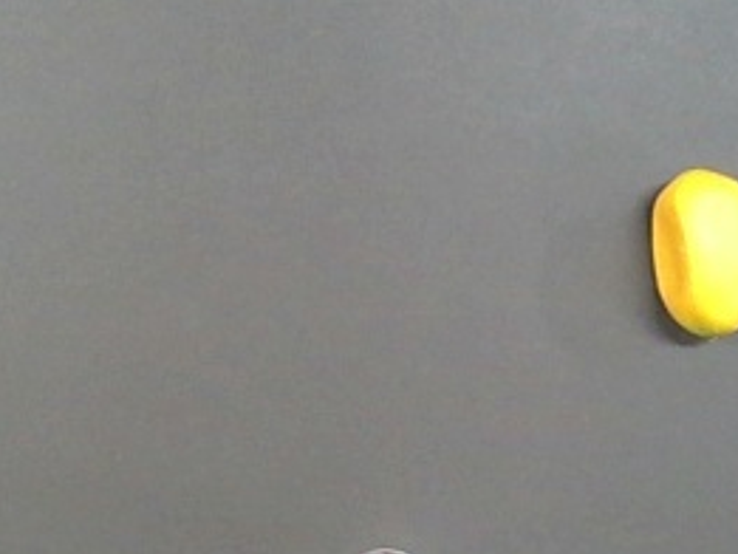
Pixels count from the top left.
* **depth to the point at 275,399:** 583 mm.
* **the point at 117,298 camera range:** 579 mm.
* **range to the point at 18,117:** 573 mm.
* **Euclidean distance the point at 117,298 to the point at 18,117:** 106 mm.
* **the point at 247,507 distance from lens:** 586 mm.
